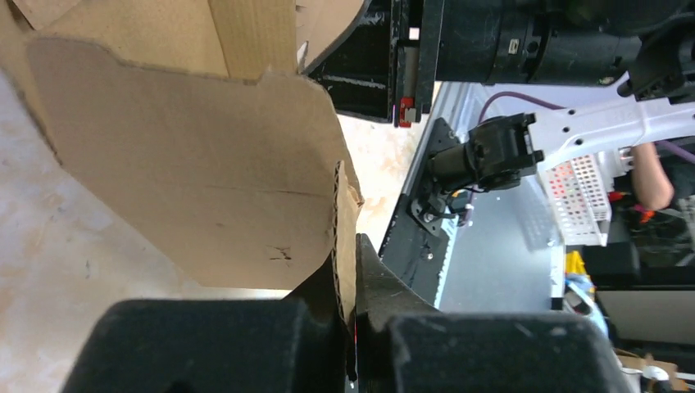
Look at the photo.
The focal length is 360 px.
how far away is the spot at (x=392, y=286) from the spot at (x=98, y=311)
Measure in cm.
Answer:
22.7
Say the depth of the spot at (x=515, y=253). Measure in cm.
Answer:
70.6
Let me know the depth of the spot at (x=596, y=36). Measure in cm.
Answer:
18.1
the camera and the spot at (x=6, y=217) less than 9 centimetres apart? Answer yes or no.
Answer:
no
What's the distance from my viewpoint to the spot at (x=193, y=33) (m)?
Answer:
0.250
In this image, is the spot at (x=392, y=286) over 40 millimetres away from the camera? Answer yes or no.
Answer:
yes
